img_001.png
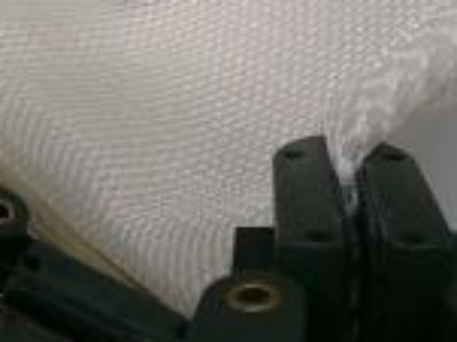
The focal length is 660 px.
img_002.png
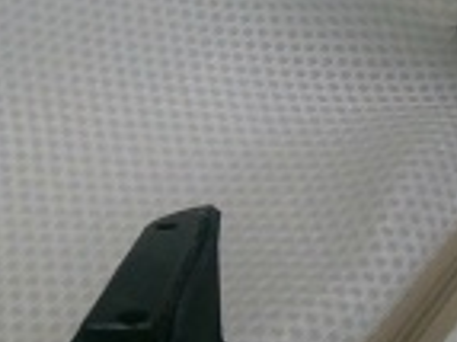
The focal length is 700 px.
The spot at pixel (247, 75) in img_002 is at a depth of 8 in.
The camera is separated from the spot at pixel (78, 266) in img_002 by 7 in.
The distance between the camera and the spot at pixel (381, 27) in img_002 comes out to 8 in.
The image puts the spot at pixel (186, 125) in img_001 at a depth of 7 in.
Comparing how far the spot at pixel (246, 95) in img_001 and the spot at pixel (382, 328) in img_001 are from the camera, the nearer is the spot at pixel (382, 328) in img_001.
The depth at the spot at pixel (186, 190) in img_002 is 7 in.
